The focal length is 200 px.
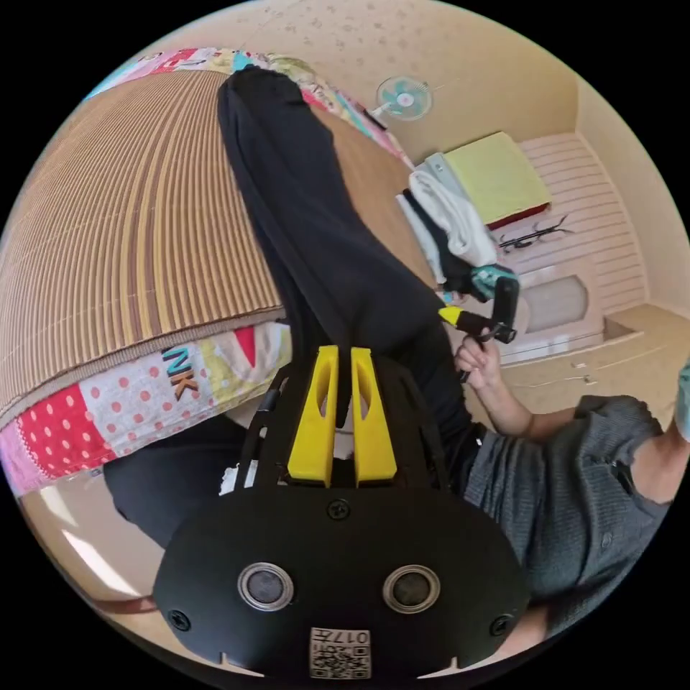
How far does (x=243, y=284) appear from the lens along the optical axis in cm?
20.5

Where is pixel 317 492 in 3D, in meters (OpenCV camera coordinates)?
(-0.009, 0.040, 0.050)

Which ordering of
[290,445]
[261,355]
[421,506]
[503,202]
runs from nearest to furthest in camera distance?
[421,506]
[290,445]
[261,355]
[503,202]

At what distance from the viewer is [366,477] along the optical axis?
0.197 feet

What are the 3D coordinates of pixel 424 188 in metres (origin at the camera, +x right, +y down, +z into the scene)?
(0.260, -0.557, 0.530)

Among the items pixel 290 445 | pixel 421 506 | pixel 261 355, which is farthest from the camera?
pixel 261 355

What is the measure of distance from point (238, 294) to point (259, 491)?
0.21 meters

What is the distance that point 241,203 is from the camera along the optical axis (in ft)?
0.68

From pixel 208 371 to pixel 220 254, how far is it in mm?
131

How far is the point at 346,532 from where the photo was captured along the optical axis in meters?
0.04

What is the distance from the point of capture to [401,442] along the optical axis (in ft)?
0.23

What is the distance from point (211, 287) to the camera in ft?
0.59

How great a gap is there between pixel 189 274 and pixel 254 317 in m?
0.09

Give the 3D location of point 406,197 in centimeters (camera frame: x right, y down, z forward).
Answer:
(20.1, -53.4, 56.4)

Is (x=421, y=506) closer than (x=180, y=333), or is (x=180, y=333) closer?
(x=421, y=506)

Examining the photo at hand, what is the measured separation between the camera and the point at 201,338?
171 mm

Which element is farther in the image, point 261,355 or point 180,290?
point 261,355

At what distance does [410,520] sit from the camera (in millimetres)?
43

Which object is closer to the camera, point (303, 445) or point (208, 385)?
point (303, 445)

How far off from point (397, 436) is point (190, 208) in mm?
300

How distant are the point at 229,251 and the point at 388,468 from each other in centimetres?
25.6

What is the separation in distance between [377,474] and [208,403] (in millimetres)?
211

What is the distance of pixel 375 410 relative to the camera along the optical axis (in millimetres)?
83
